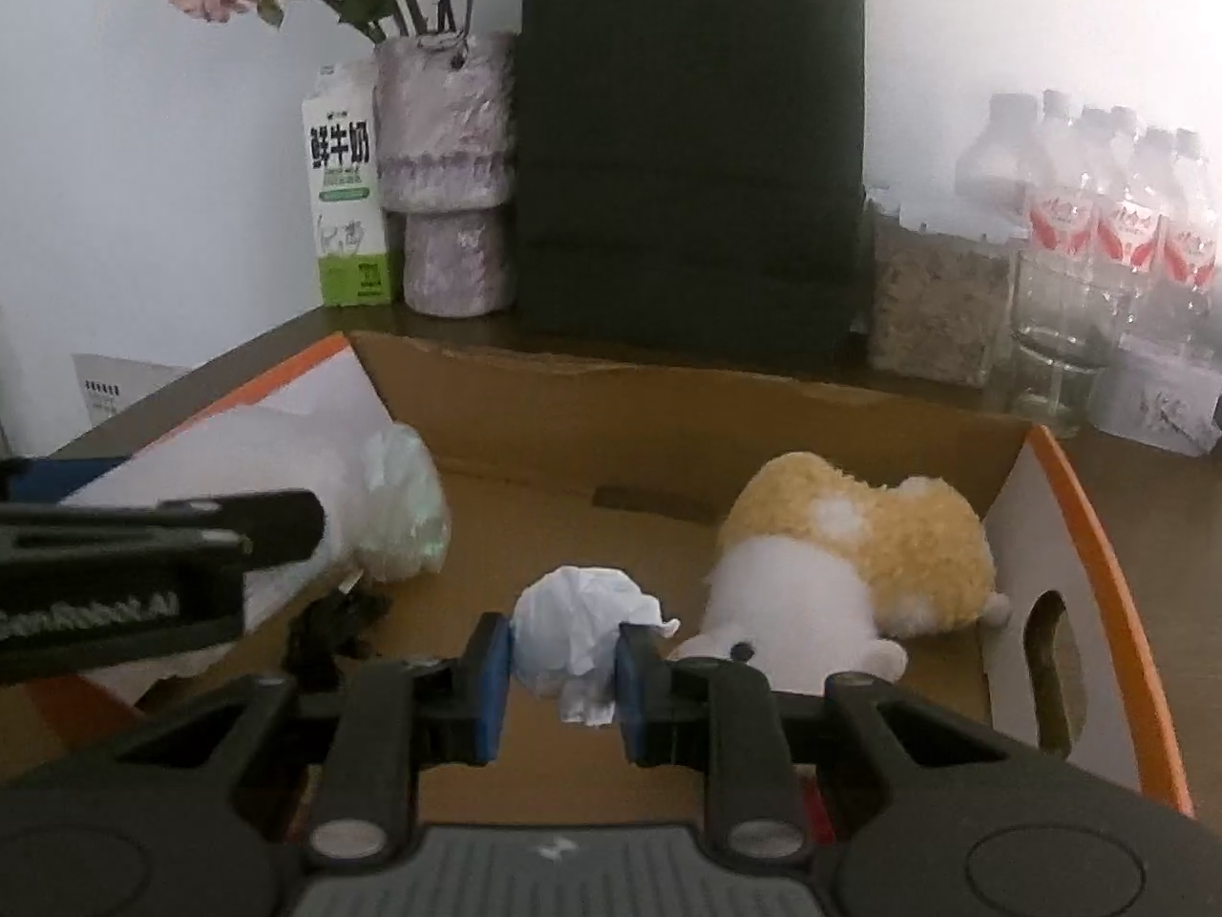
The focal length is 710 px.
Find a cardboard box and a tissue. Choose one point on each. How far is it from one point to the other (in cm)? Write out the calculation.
Cardboard box: pixel (566, 459), depth ≈ 34.0 cm
Tissue: pixel (566, 619), depth ≈ 13.3 cm
Difference in the image plane ≈ 3.1 cm
Depth difference = 34.0 - 13.3 = 20.7 cm
Distance = √(difference in the image plane² + depth difference²) = √(3.1² + 20.7²) = 20.9 cm
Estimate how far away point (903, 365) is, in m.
0.467
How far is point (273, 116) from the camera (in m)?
0.703
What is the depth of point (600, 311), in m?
0.537
